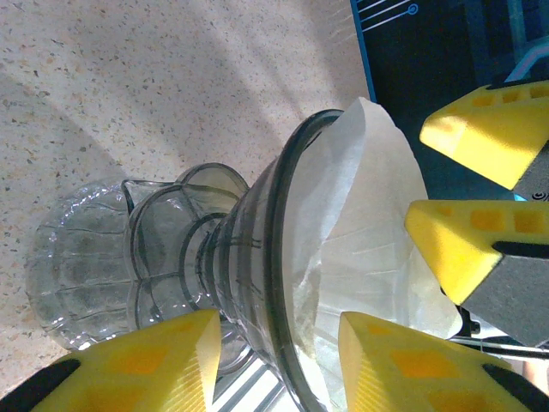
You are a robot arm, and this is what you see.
Question: Depth difference? the surface at [362, 27] vs. the surface at [4, 302]. In mm, please.
Answer: Approx. 484 millimetres

Question: What distance is the surface at [107, 355] from the camera at, in mm?
Answer: Approx. 65 millimetres

Question: Taking 500 millimetres as the threshold, is the surface at [15, 37] beyond it from the camera?
Answer: No

Question: Distance from camera to the surface at [121, 121]: does it exceed 500 millimetres?
Answer: No

Question: depth of the surface at [259, 171]
In mm, please.
Answer: Approx. 346 millimetres

Question: Camera distance of the surface at [483, 289], in mm?
Answer: Approx. 117 millimetres

Question: What distance is there between the surface at [259, 171] and the surface at [121, 121], in mm?
Answer: Approx. 148 millimetres

